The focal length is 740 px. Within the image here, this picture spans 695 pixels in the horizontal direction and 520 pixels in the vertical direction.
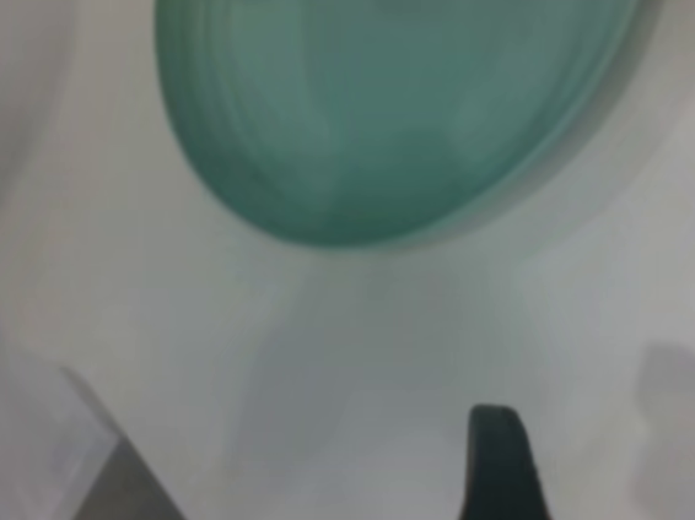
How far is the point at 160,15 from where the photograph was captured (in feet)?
1.110

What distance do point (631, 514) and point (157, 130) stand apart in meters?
0.256

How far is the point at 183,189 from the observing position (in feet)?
1.118

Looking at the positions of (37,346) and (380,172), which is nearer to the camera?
(380,172)

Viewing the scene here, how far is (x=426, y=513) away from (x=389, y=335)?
6.5 cm

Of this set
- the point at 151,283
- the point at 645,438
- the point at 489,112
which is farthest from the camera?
the point at 151,283

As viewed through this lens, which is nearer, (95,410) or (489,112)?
(489,112)

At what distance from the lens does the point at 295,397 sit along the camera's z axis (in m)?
0.299

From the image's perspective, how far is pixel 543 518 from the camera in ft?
0.296

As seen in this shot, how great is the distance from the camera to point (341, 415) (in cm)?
28.7

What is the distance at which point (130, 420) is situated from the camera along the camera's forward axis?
34.8 cm

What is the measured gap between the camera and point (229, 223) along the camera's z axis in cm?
32.5

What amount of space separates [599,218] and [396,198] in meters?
0.073

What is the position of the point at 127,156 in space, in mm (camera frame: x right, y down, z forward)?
(-105, -50, 362)

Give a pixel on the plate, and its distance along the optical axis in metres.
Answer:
(396, 96), 0.281 metres

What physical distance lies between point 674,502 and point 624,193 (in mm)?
95

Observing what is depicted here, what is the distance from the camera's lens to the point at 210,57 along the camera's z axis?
0.330 m

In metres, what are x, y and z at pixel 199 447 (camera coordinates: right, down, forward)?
(-0.064, 0.081, 0.325)
